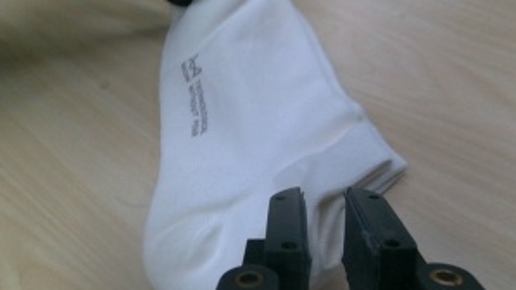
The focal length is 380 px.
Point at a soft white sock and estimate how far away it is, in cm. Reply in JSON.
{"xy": [268, 132], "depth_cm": 14.0}
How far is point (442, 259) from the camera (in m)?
0.128
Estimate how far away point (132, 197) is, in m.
0.155
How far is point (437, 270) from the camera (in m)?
0.071
